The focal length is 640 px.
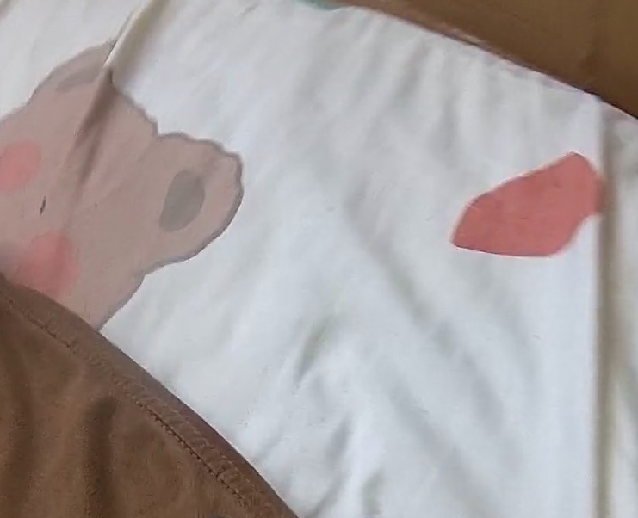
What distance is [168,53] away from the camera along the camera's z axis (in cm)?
37.5

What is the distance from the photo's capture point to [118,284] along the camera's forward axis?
27.3cm

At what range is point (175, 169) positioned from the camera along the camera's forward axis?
0.313 m

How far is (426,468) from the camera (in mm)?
212

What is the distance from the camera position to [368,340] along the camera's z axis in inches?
9.69

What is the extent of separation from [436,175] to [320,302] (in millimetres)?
87

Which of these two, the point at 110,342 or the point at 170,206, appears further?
the point at 170,206

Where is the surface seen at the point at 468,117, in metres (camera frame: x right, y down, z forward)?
(0.076, -0.074, 0.318)

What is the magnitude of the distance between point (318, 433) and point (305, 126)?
0.163m

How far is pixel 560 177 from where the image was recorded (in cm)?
28.5

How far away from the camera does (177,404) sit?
0.224 m

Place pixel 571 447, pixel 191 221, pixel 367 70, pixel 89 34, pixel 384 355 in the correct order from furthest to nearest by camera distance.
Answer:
pixel 89 34 → pixel 367 70 → pixel 191 221 → pixel 384 355 → pixel 571 447

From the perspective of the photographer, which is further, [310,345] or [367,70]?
[367,70]

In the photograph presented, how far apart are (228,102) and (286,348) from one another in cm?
15.6

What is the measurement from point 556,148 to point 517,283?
86 millimetres

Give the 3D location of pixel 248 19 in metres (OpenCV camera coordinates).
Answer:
(-0.044, -0.156, 0.392)

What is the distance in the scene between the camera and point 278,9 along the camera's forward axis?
398 millimetres

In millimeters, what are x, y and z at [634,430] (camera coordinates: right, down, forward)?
(117, 59, 210)

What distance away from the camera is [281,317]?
0.840 feet

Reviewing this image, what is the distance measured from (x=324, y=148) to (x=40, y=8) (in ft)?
0.939

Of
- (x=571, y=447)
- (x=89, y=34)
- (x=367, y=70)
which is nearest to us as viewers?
(x=571, y=447)

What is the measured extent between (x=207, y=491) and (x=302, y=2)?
32.2 centimetres

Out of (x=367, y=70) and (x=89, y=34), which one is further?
(x=89, y=34)
